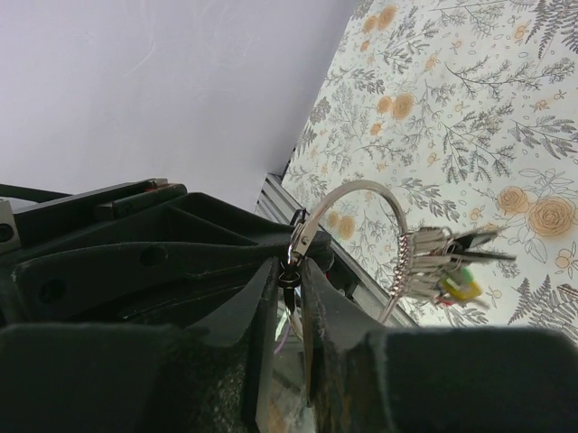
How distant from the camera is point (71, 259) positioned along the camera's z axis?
110 mm

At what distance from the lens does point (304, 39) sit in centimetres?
72.7

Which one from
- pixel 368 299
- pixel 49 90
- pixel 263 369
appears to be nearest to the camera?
pixel 263 369

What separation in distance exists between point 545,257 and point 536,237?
0.021 meters

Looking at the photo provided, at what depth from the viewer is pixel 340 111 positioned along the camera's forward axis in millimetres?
645

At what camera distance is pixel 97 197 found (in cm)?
15.1

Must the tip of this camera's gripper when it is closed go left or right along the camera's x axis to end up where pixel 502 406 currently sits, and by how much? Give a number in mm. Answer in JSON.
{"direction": "right", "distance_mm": 19}

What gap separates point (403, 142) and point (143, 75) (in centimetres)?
48.2

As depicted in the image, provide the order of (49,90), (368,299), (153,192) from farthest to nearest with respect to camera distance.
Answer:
(49,90) → (368,299) → (153,192)

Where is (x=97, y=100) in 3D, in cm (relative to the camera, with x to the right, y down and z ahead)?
(-35.5, -21.9, 63.7)

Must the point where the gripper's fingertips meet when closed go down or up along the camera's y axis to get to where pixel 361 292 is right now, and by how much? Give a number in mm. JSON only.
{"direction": "down", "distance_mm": 88}

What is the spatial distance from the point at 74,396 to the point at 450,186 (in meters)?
0.453

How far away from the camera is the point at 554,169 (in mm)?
334

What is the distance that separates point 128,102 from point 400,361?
2.426 feet

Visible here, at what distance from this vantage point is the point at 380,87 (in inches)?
22.15

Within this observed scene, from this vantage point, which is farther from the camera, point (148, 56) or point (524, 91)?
point (148, 56)

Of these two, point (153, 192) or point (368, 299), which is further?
point (368, 299)

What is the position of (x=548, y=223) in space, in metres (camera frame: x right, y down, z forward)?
(0.243, 0.003, 0.331)

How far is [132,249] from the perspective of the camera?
0.124m

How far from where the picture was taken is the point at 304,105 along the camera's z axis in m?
0.800

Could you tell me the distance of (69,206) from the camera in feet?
0.459

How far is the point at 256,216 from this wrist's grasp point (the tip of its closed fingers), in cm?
4.1

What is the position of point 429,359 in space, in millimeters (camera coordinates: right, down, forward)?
(13, 13, 32)

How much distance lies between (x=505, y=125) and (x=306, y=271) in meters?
0.364

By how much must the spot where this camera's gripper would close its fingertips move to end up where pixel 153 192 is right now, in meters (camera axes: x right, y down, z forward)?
(-0.065, -0.032, 0.017)

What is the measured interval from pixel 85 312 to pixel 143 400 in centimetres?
10.5

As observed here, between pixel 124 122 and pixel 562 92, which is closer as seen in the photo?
pixel 562 92
